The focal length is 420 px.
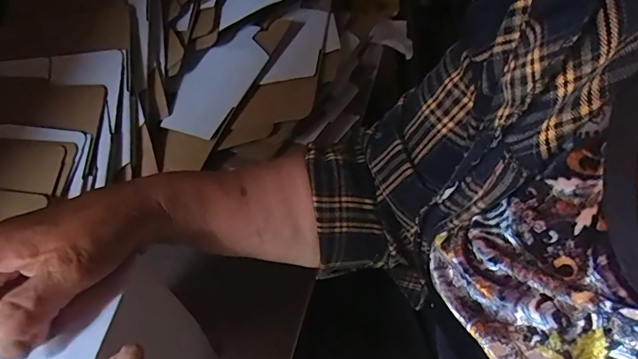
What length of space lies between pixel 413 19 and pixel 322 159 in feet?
2.973

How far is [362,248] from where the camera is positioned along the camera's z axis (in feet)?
1.059

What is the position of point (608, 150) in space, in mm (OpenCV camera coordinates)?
(121, -12, 176)

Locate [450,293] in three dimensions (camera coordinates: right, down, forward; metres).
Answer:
(0.071, 0.061, 0.227)

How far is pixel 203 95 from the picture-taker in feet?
1.658

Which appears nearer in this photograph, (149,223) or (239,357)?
(149,223)

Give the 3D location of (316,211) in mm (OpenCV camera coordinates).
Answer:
(-2, 23, 298)

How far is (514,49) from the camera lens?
197mm

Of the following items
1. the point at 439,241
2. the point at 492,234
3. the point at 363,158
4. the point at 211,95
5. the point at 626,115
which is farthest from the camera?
the point at 211,95

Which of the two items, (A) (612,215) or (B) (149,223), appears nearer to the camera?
(A) (612,215)

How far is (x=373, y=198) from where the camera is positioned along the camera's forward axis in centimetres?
30.9

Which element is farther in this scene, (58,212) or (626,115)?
(58,212)

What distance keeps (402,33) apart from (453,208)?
581 mm

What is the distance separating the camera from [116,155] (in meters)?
0.443

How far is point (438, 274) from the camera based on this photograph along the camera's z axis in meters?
0.240

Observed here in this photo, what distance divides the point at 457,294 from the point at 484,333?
0.087ft

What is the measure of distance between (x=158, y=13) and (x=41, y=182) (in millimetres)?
233

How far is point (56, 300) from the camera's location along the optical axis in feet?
0.698

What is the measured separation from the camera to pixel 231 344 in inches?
13.63

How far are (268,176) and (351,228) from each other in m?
0.071

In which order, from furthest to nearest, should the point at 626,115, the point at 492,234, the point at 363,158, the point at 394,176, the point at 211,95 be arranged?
the point at 211,95 > the point at 363,158 > the point at 394,176 > the point at 492,234 > the point at 626,115

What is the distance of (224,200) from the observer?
277 mm

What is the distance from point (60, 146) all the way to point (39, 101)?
8.1 centimetres
